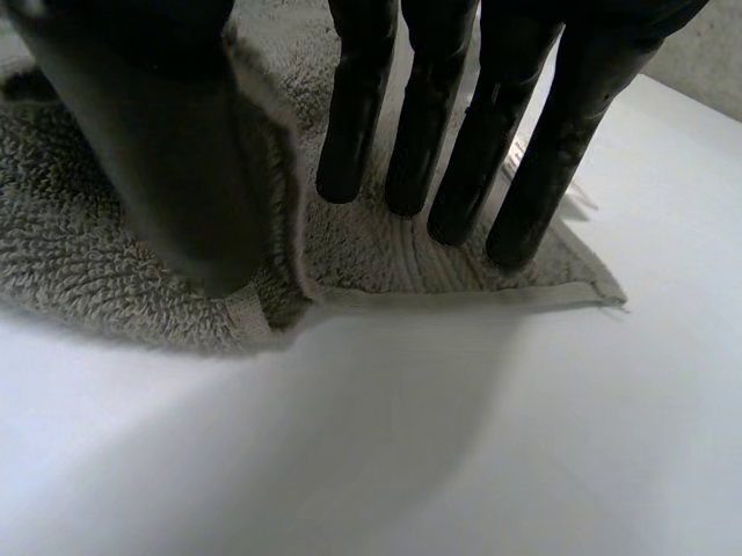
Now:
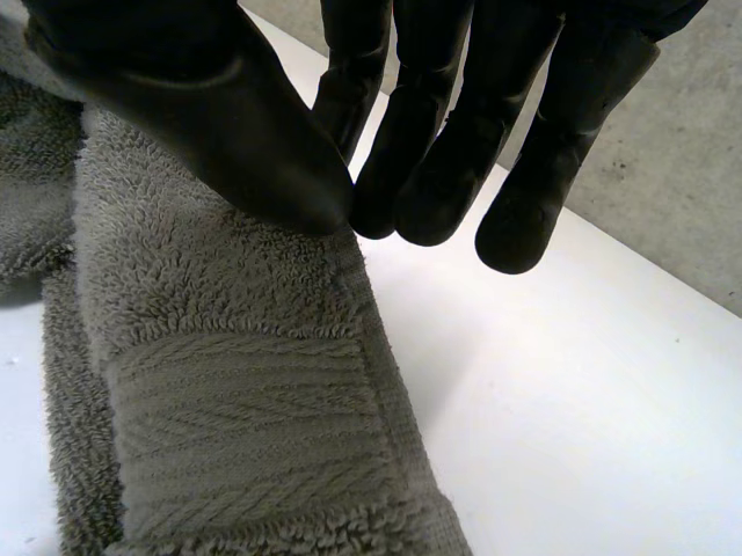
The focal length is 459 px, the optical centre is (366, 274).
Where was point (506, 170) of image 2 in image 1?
[649, 79]
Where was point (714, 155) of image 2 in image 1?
out of view
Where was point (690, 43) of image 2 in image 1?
out of view
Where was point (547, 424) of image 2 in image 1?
[726, 325]
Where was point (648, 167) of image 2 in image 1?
out of view
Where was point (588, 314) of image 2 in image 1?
out of view
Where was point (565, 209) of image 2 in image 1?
[728, 118]
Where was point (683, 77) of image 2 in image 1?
out of view
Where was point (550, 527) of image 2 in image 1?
[741, 434]
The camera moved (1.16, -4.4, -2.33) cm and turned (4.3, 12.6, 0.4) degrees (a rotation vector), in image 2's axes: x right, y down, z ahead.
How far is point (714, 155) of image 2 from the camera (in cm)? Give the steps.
In image 1: out of view, so can't triangulate
Estimated depth ≈ 49.9 cm
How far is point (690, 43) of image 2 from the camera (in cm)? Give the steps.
In image 1: out of view, so can't triangulate
Estimated depth ≈ 48.0 cm
